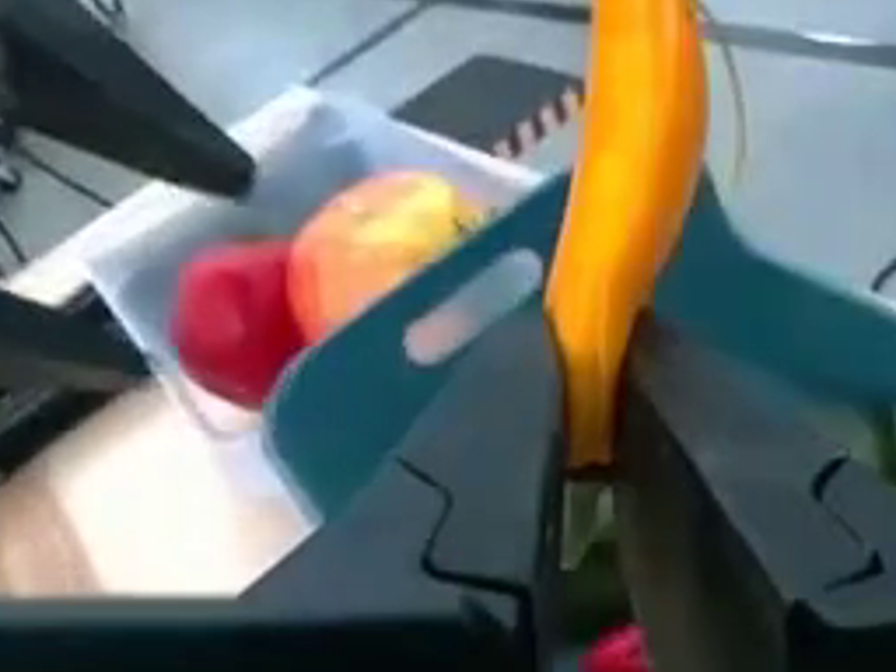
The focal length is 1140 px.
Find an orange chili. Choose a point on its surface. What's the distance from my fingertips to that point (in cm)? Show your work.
Where the fingertips would meet: at (587, 364), depth: about 10.9 cm
Orange chili: at (624, 131), depth: about 10.3 cm
Ahead = object depth - fingertip depth = 10.3 - 10.9 = -0.6 cm
Right of the fingertips: about 0.3 cm
Down from the fingertips: about -2.2 cm
Straight-line distance = sqrt(ahead^2 + right^2 + down^2) = sqrt((-0.6)^2 + 0.3^2 + (-2.2)^2) = 2.3 cm
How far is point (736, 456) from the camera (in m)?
0.076
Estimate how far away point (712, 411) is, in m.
0.083
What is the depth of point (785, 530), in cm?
6.6
